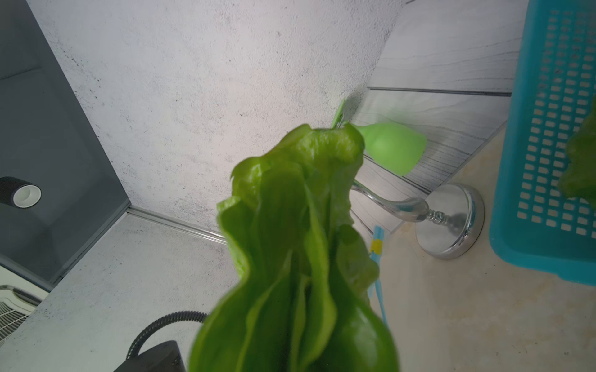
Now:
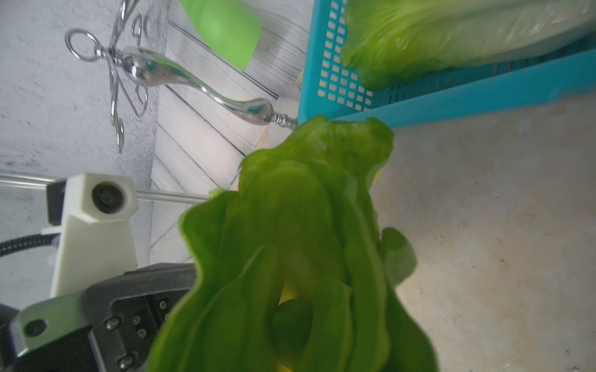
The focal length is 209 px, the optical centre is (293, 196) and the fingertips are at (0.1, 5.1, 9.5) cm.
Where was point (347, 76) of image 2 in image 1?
[560, 198]
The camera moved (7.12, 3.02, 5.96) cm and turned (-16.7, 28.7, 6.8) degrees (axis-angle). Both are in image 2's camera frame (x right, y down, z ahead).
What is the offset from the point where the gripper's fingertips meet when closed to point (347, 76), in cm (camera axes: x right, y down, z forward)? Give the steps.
Same point in image 1: (560, 198)
Lens distortion: small, but non-square pixels can throw off triangulation
Depth by eye ~ 24.5 cm
Right of the camera ~ 6.3 cm
Down from the camera ~ -13.1 cm
From the fingertips = (right, down, depth) - fingertips = (6.3, -13.1, 24.5) - (0.1, 5.1, 9.5) = (6.2, -18.2, 15.0) cm
Is that point where the fingertips would close? no
